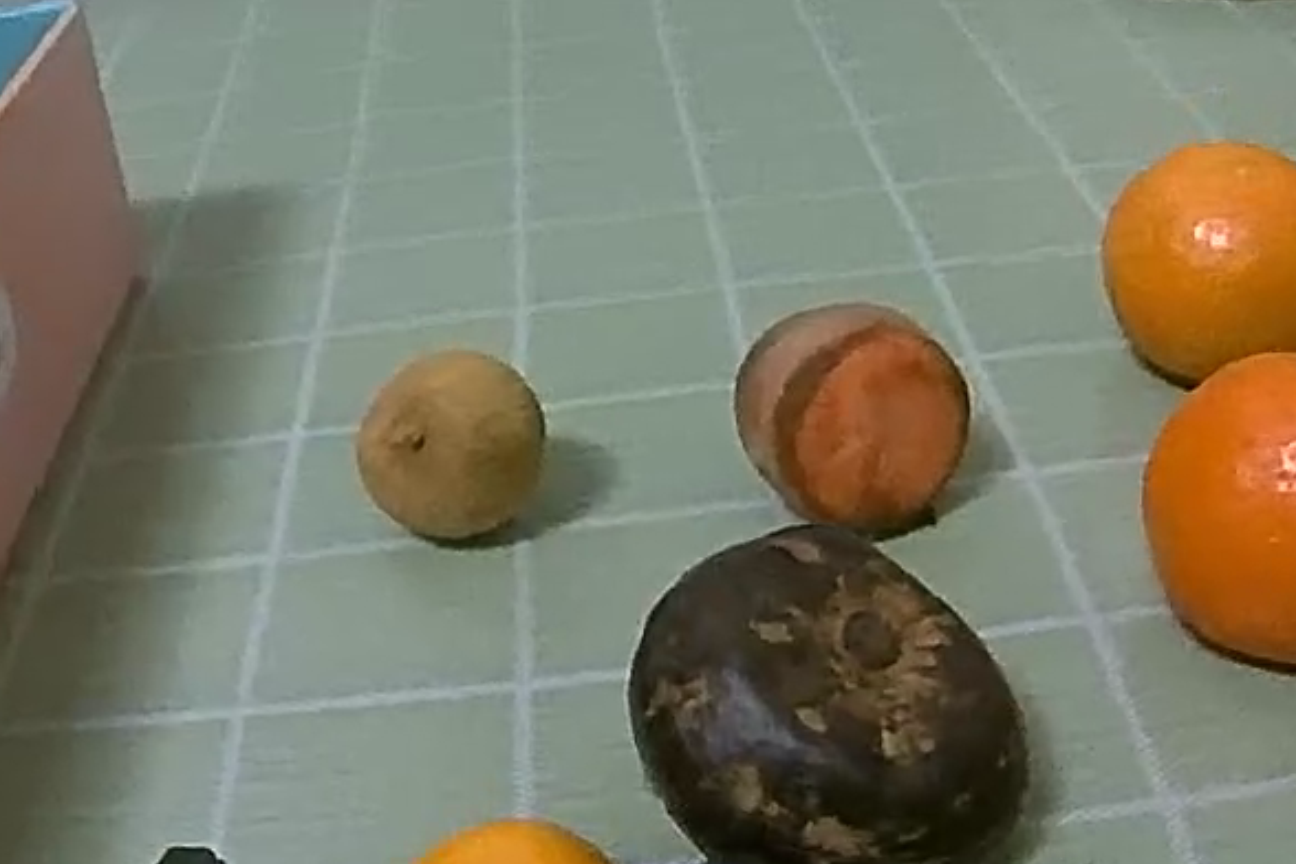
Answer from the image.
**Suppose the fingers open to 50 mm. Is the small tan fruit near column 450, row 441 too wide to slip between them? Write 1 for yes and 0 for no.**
0

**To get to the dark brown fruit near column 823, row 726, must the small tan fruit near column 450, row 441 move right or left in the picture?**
right

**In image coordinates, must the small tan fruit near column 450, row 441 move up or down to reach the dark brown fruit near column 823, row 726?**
down

